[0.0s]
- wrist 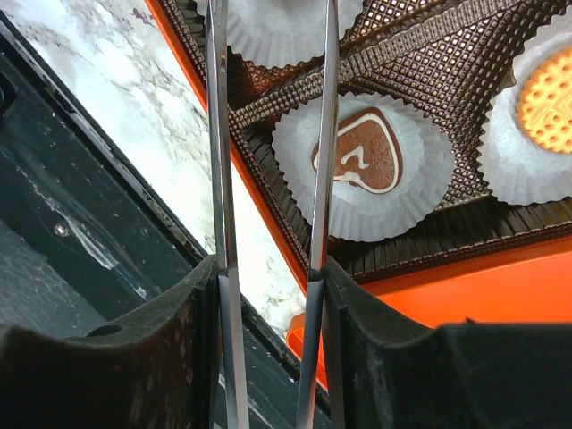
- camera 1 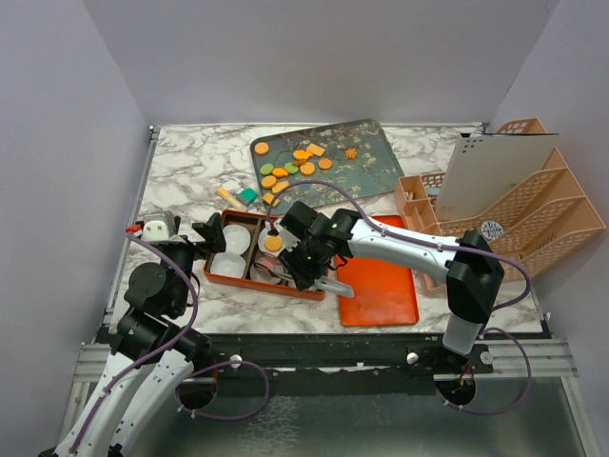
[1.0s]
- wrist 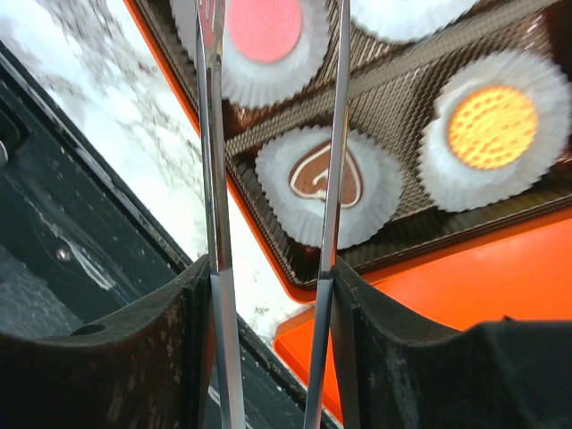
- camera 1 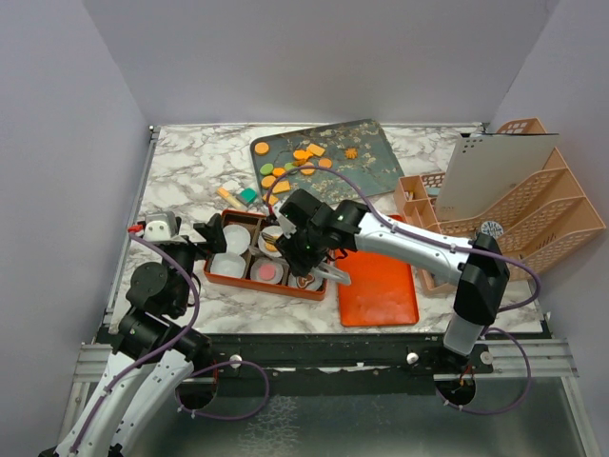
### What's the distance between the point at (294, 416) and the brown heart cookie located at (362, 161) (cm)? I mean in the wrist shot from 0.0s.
27.5 cm.

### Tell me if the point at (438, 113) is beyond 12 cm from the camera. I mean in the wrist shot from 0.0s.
Yes.

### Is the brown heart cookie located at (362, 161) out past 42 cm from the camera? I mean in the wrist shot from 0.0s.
No.

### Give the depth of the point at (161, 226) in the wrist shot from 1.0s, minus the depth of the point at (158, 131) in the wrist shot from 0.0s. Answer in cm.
6.0 cm.

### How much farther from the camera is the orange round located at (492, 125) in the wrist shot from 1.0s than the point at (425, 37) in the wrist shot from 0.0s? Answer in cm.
7.3 cm.

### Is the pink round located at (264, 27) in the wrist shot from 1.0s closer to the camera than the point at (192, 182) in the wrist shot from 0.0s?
Yes.

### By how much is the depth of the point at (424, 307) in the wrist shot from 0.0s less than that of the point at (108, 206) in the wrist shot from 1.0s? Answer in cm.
4.4 cm.

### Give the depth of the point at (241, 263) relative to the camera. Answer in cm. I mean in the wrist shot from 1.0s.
29.0 cm.

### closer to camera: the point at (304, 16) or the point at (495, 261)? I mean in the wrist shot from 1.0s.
The point at (304, 16).

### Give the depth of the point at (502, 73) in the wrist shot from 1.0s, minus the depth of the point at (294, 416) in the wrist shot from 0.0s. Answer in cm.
-14.8 cm.

